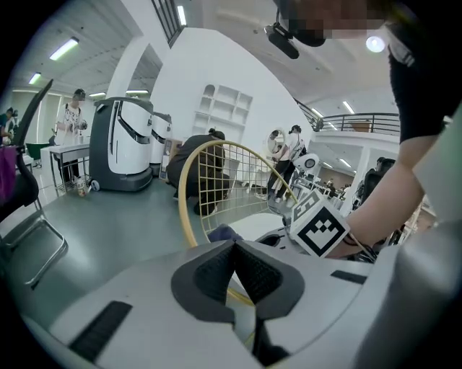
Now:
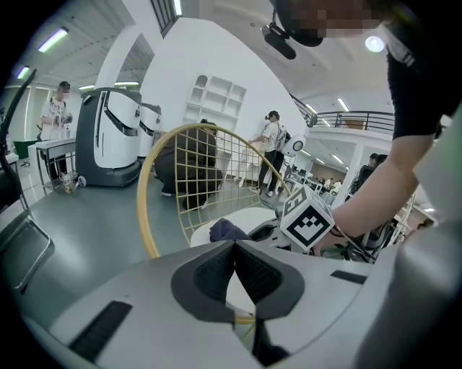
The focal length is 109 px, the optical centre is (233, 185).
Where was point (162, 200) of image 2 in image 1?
[173, 205]
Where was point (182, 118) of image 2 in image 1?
[191, 126]
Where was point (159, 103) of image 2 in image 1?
[169, 112]
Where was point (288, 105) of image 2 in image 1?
[293, 111]
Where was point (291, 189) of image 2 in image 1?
[298, 195]
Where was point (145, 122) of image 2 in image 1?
[156, 130]
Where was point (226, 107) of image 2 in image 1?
[233, 115]
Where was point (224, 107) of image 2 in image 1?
[231, 115]
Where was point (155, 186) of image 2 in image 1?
[166, 190]
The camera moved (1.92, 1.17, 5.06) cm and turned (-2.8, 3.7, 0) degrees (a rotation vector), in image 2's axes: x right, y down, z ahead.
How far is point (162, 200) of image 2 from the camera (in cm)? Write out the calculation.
Match in image 1: (173, 205)
Lens distortion: too large to triangulate
Estimated depth ≈ 105.8 cm
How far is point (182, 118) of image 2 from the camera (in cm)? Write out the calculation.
Match in image 1: (191, 126)
Lens distortion: too large to triangulate
Estimated depth ≈ 169.9 cm
